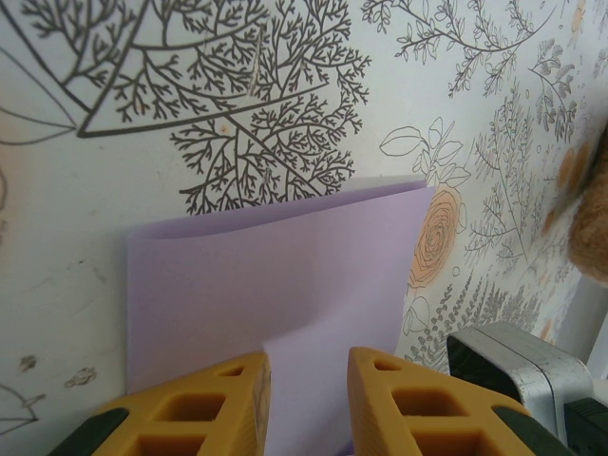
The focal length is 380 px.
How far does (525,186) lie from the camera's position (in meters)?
0.201

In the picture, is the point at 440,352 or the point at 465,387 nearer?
the point at 465,387

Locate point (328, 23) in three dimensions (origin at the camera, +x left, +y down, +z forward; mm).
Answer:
(-6, -42, 76)

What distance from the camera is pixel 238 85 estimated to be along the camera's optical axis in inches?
2.62

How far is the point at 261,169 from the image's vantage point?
7.6cm

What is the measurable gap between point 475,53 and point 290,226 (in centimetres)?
9.0

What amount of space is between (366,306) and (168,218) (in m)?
0.074

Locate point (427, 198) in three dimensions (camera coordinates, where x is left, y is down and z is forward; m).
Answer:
(-0.043, -0.010, 0.126)

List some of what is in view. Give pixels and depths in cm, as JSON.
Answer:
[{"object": "sheet", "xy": [276, 275], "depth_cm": 8.6}]

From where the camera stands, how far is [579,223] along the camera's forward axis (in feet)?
0.812

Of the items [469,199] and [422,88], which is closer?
[422,88]

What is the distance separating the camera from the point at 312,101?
0.079 metres

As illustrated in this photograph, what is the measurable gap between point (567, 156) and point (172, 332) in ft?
0.902

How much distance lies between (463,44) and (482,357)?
10.0 centimetres

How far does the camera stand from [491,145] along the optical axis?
0.153m

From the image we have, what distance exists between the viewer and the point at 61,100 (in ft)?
0.162

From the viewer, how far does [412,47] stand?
98mm

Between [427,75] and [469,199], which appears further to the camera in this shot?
[469,199]
